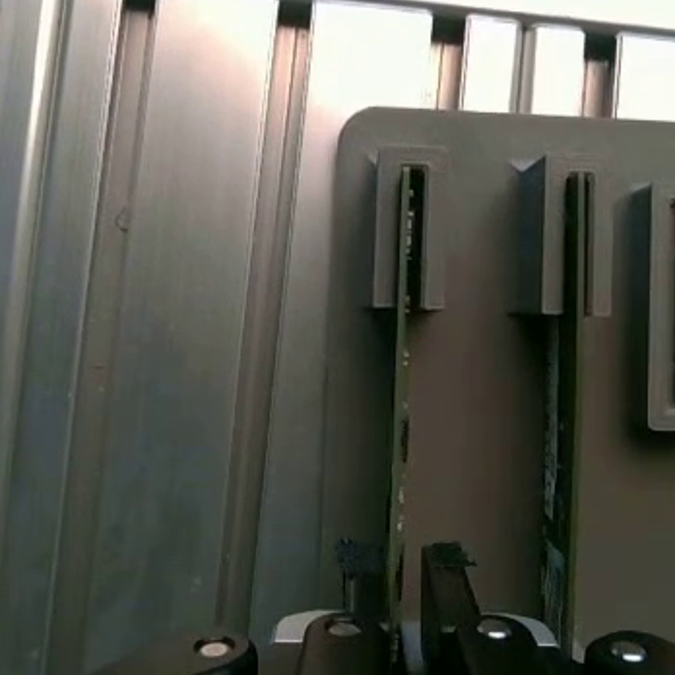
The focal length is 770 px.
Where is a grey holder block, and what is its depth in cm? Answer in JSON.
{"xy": [547, 181], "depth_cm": 16.6}
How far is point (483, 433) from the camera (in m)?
0.184
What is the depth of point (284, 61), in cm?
19.8
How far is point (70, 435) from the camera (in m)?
0.189
